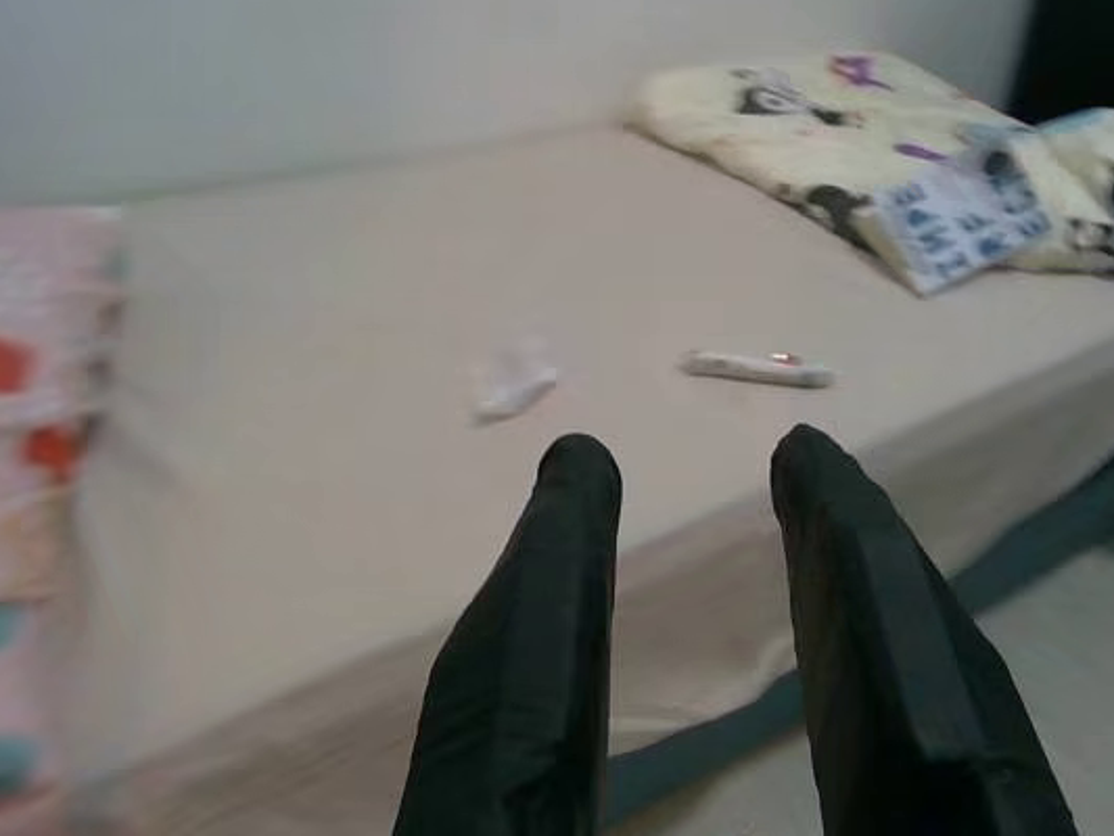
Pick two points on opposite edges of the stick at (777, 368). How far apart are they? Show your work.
Actual size ≈ 15.6 cm
Edge pixels: (682, 358), (832, 375)
Size in the image = √((832 − 682)² + (375 − 358)²) = 151 px
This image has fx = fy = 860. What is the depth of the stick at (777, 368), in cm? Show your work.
Depth = focal length × actual size ÷ size in the image = 860 × 15.6 ÷ 151 = 88.8 cm
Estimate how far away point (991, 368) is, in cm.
91.6
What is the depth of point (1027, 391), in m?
0.902
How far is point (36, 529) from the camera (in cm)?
58.9
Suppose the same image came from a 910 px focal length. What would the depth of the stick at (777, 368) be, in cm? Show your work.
Depth = focal length × actual size ÷ size in the image = 910 × 15.6 ÷ 151 = 94.0 cm
